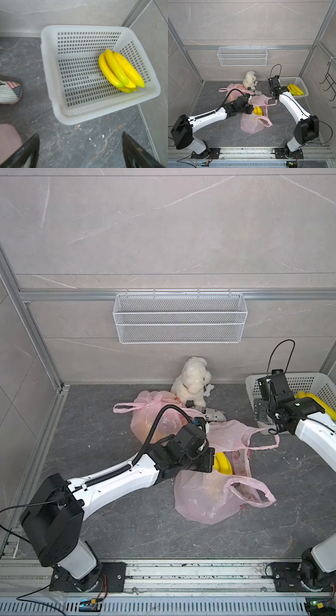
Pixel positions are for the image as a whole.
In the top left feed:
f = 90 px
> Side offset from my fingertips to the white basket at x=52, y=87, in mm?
73mm to the left
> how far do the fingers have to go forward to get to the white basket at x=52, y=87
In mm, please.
130mm
